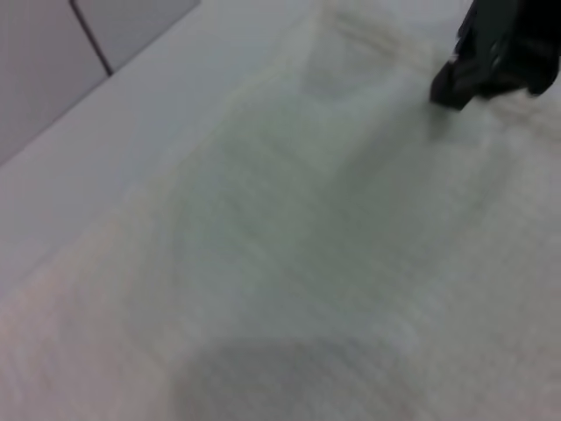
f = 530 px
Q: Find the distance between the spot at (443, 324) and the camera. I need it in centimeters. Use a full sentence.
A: Along the camera's viewing axis, the spot at (443, 324) is 25.3 centimeters out.
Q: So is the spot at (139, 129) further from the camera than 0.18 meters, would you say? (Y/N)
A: Y.
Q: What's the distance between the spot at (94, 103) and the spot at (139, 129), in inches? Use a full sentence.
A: The spot at (94, 103) and the spot at (139, 129) sit about 1.8 inches from each other.
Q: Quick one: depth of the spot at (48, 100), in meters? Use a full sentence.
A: The camera sees the spot at (48, 100) at a depth of 0.366 meters.
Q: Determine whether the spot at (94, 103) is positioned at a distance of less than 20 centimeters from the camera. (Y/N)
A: N.
